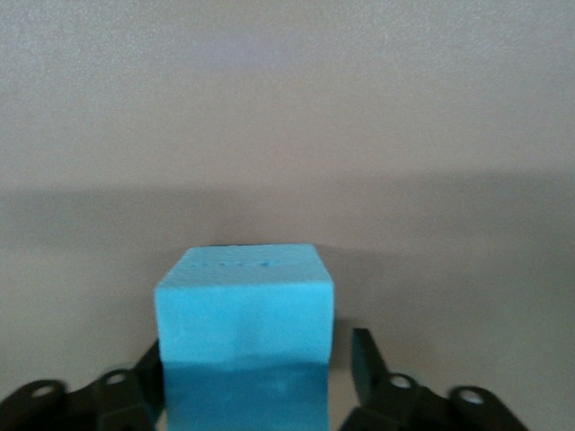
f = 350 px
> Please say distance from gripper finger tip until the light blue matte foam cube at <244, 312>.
5.9 cm
